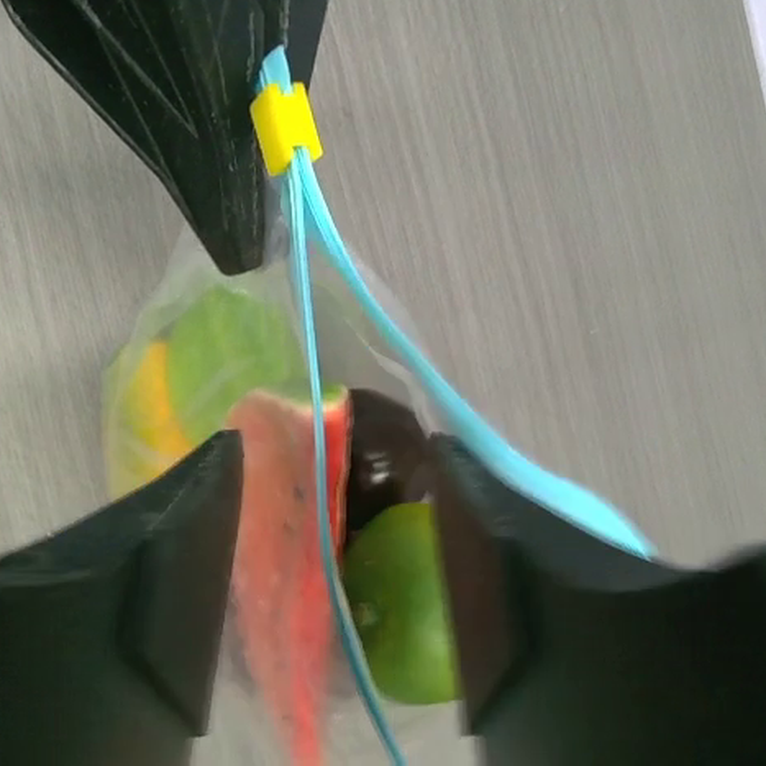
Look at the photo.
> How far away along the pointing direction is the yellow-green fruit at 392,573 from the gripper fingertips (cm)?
Looks like 0.9 cm.
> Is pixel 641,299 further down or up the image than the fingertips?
In the image, pixel 641,299 appears further up.
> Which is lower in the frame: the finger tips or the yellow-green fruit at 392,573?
In the frame, the yellow-green fruit at 392,573 appears lower than the finger tips.
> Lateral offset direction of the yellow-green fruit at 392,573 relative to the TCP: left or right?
Hmm, right.
